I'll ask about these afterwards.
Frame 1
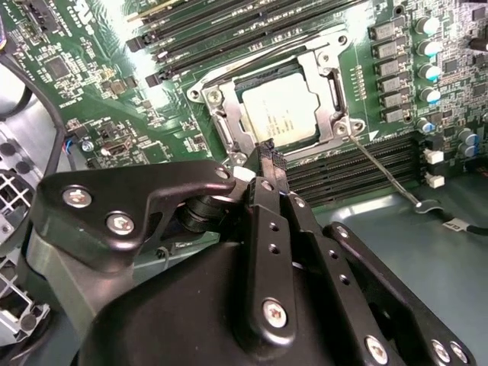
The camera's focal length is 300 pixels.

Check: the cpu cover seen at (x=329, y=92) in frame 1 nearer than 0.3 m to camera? yes
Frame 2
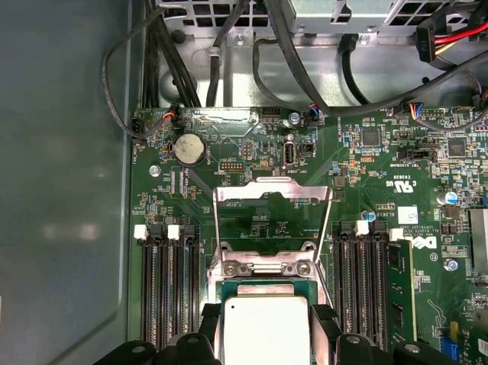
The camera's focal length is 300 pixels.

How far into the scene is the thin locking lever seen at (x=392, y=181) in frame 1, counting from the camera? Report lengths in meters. 0.216
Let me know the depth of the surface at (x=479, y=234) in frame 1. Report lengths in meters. 0.179
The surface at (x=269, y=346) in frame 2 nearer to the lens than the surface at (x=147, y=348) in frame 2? no
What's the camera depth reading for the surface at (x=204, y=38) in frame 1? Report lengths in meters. 0.173
